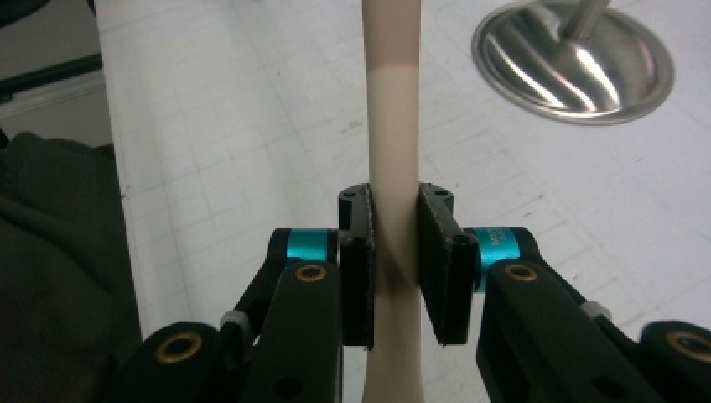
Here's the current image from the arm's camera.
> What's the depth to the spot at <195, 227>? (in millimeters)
221 millimeters.
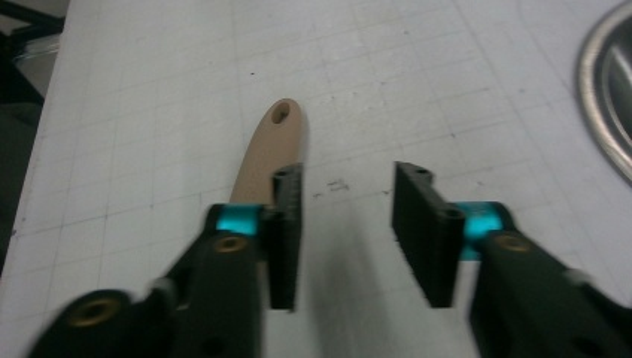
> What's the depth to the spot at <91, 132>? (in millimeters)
177 millimeters.
